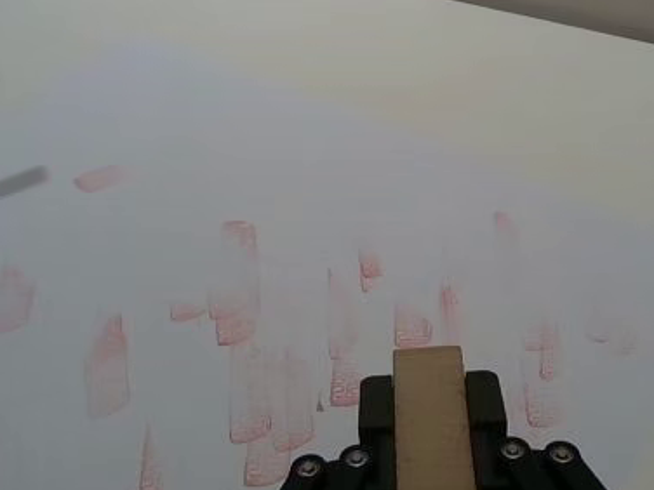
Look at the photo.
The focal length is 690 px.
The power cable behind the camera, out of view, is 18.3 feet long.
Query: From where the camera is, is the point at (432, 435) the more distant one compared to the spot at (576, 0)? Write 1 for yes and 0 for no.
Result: 0
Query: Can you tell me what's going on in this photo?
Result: A black gripper holds a tan, wood-like block over a pale surface marked with many faded red smears and one gray streak.
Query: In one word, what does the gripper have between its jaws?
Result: Block
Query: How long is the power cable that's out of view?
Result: The power cable is 18.3 feet long.
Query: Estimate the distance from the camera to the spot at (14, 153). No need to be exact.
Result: 31 centimeters.
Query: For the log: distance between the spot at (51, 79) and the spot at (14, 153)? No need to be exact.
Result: It comes to 6 centimeters.
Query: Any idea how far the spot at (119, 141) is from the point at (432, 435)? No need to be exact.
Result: Roughly 22 centimeters.
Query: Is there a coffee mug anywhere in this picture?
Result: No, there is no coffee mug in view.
